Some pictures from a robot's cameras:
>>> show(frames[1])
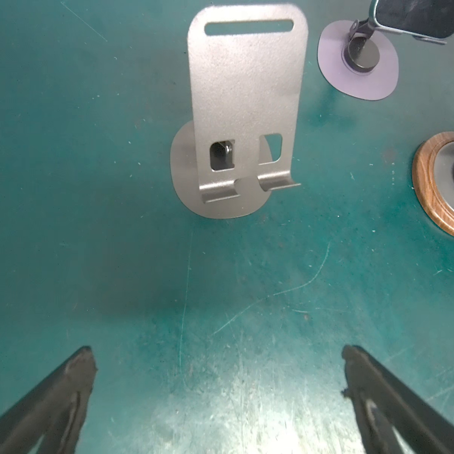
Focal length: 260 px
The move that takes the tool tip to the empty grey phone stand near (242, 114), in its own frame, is 1 cm to the right, 7 cm up and 8 cm forward.
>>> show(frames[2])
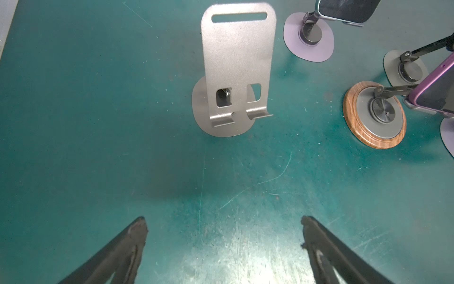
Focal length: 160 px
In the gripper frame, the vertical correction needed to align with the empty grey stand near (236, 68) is 8 cm up.
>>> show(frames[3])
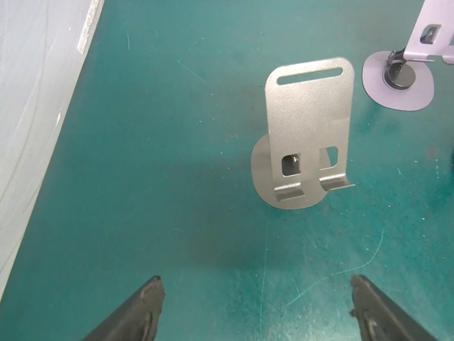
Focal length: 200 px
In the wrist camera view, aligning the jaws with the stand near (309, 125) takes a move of 4 cm to the right and 5 cm up.
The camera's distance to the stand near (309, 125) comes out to 14 cm.
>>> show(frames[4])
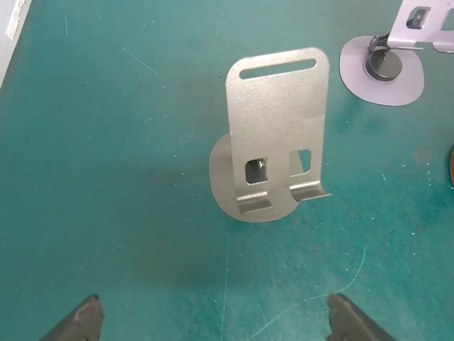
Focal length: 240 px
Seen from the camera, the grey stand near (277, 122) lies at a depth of 14 cm.
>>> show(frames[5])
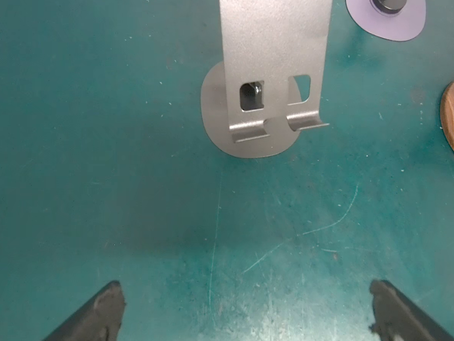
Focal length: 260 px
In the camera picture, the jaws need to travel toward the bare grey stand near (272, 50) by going up.
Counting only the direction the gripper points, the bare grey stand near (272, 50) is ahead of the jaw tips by 8 cm.
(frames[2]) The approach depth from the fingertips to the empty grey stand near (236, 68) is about 8 cm.
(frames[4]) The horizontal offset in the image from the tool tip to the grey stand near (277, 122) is 4 cm to the right.
